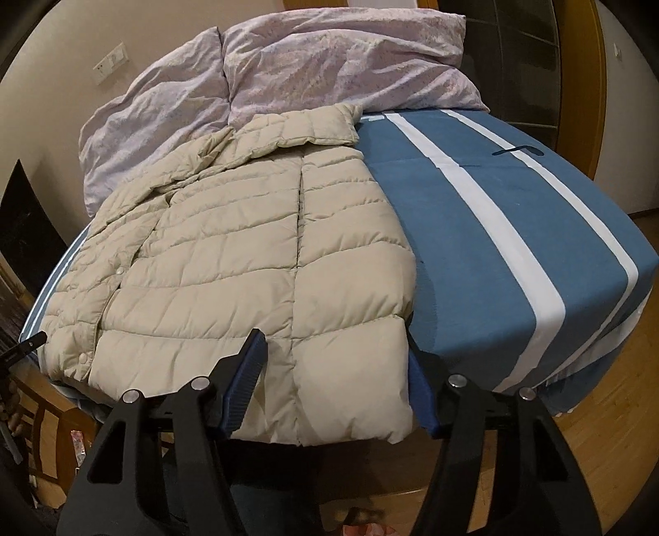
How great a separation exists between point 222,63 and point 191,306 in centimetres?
65.5

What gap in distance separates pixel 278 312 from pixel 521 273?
160 mm

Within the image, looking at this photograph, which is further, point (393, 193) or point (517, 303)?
point (393, 193)

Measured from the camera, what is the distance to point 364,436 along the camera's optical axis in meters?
0.090

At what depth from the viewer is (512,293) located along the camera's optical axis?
0.425 feet

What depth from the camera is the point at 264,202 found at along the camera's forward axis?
0.220 meters

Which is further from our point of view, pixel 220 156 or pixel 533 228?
pixel 220 156

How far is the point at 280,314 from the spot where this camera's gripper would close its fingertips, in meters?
0.030

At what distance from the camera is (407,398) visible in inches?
3.49

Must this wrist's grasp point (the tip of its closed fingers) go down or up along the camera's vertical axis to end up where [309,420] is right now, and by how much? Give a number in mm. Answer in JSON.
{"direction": "down", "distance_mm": 32}

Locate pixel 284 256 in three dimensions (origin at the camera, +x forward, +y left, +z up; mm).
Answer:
(165, 29, 7)

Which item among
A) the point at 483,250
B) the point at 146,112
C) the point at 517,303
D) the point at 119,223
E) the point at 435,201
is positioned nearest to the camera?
the point at 517,303

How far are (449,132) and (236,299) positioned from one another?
384 millimetres

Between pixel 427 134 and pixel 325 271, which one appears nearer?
pixel 325 271

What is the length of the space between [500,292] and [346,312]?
0.099 metres

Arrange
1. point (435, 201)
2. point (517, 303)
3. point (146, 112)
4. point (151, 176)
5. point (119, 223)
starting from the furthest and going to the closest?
point (146, 112), point (151, 176), point (119, 223), point (435, 201), point (517, 303)

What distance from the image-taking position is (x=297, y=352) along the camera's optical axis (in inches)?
4.73

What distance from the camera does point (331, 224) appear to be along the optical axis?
0.571ft

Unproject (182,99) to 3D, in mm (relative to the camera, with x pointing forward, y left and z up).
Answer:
(452, 367, 421)

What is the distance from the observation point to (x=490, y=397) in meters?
0.064

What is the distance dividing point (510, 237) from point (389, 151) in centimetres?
20.1

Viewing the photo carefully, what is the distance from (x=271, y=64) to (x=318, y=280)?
0.538 metres

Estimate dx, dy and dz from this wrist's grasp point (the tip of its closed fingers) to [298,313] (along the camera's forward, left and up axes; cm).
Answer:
(0.5, 1.7, 1.2)

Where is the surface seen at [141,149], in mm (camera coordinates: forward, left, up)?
(510, 529, 333)

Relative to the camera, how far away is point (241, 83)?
0.458m

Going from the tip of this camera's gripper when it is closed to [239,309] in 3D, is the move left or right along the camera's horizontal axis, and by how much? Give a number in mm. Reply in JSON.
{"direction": "left", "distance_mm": 54}

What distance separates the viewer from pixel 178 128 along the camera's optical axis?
0.506 m
